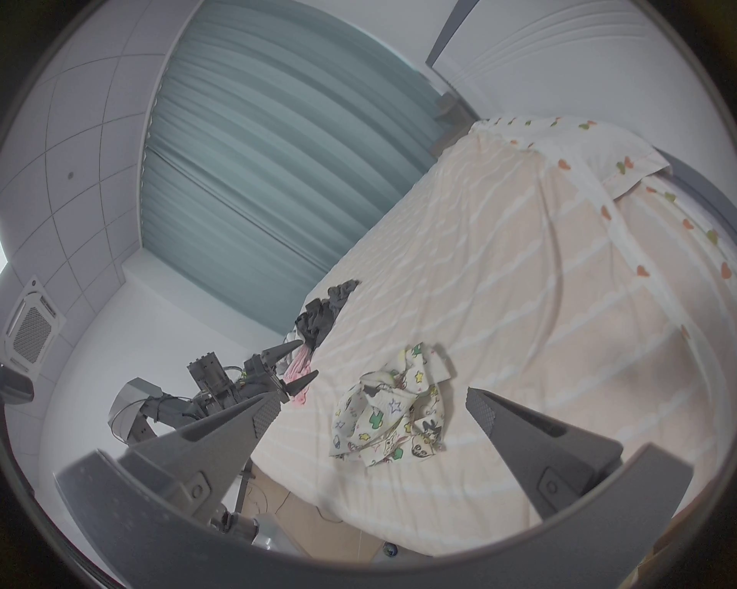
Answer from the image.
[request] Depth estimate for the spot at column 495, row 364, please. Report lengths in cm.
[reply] 26 cm
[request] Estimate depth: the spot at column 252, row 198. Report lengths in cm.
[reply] 149 cm
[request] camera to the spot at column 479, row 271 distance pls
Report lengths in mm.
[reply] 352 mm
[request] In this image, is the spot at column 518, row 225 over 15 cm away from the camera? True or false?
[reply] true
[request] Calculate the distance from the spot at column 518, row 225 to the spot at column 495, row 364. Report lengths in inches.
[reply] 9 in
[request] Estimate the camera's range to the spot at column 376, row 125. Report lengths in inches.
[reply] 44 in
